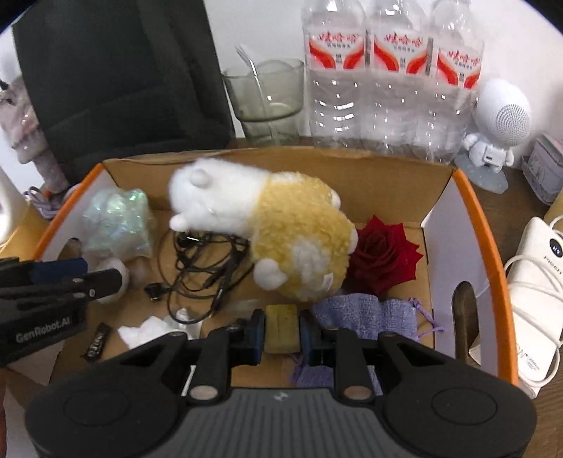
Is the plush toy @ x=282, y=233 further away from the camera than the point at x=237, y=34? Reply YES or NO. NO
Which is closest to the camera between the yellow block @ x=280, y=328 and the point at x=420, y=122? yellow block @ x=280, y=328
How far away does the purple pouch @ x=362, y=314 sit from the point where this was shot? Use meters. 0.136
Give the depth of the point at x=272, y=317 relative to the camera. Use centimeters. 12.4
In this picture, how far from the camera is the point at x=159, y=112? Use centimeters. 20.2
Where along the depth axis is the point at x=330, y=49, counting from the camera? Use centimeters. 18.3
